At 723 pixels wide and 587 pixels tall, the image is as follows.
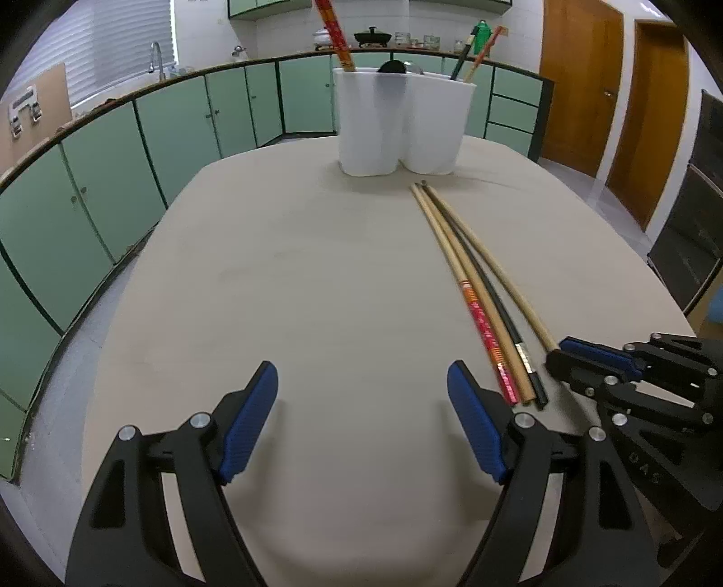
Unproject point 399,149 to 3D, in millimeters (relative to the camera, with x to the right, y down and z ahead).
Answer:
(41, -167, 285)

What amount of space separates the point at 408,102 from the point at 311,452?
30.1cm

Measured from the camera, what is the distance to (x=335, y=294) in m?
0.175

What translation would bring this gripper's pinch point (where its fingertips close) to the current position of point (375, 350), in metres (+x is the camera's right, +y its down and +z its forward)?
(0.007, -0.005, 0.017)

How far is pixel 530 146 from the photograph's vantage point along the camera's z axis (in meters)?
1.631

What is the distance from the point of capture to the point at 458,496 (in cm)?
9.4

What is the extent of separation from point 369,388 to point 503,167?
0.367 metres

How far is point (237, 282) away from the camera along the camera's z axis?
0.184 metres

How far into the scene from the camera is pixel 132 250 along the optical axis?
3.365 ft

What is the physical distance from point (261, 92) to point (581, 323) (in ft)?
7.722

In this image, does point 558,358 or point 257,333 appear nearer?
point 558,358

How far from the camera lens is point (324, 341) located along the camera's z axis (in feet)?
0.498

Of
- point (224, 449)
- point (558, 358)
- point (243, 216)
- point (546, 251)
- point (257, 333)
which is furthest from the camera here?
point (243, 216)

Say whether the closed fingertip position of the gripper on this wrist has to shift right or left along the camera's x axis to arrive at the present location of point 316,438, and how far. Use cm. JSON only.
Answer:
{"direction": "left", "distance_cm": 2.1}

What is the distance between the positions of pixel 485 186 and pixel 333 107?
214.3cm

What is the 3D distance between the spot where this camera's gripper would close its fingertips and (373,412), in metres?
0.023

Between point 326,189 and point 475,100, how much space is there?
78.77 inches

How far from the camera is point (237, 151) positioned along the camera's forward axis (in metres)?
1.595

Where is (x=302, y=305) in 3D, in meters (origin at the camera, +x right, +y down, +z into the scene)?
(-0.038, 0.006, 0.170)

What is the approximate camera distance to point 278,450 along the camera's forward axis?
0.363ft

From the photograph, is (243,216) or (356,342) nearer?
(356,342)

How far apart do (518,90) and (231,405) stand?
227.5cm

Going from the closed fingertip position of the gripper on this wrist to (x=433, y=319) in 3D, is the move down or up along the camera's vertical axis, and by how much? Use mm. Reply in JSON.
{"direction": "up", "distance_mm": 20}

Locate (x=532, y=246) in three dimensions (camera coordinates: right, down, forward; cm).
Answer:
(14.9, -4.3, 21.1)

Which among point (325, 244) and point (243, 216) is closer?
point (325, 244)

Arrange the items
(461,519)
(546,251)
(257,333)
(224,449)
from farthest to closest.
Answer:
(546,251) → (257,333) → (461,519) → (224,449)

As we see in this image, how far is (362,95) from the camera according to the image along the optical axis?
0.212m
